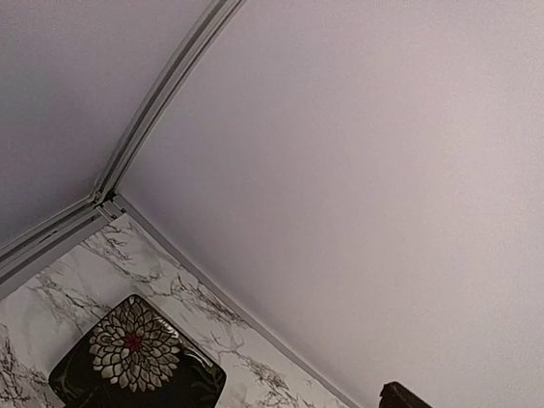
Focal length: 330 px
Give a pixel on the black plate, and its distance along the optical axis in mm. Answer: x=134, y=381, 380 mm
